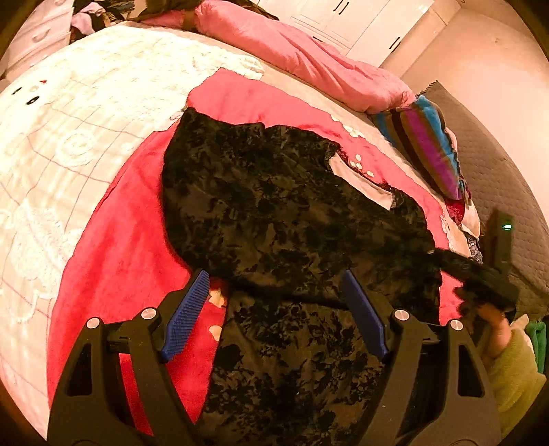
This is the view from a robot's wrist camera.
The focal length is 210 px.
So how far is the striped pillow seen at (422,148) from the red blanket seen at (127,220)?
Around 902 millimetres.
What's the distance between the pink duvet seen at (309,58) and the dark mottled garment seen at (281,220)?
Around 665 millimetres.
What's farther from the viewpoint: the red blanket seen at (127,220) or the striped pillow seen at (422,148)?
The striped pillow.
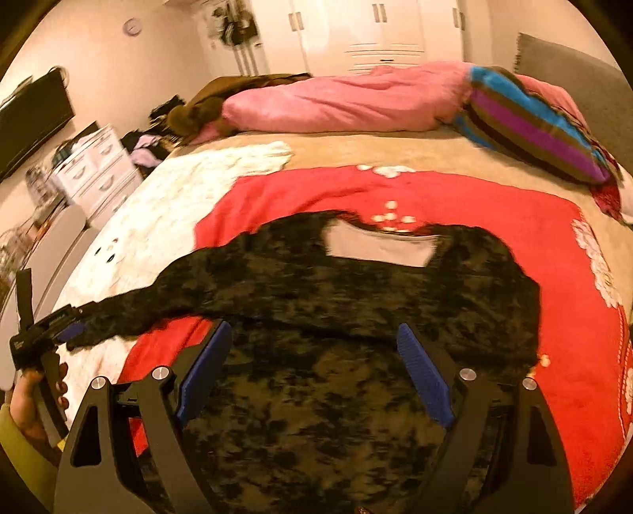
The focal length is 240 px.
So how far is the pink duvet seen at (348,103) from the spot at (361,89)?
Around 83 millimetres.
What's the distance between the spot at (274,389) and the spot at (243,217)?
Around 310 millimetres.
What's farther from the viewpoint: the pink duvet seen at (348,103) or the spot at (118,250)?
The pink duvet seen at (348,103).
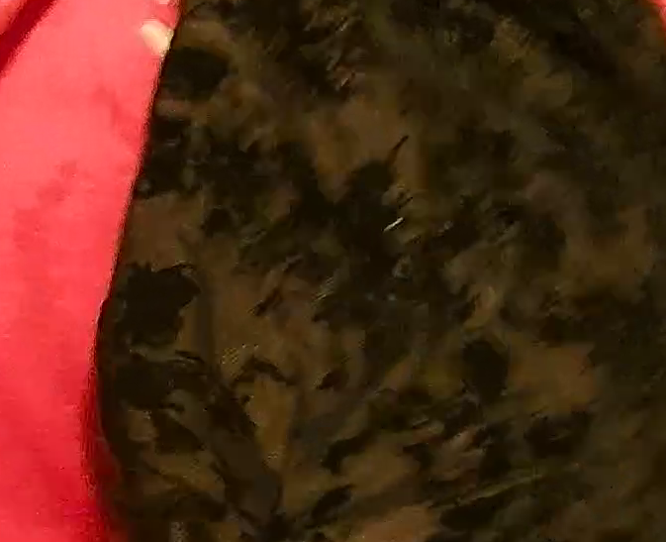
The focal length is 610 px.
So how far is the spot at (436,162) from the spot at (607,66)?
Around 216 millimetres.
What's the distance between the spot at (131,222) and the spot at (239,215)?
Around 27 millimetres.
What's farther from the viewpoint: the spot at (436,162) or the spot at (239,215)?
The spot at (436,162).
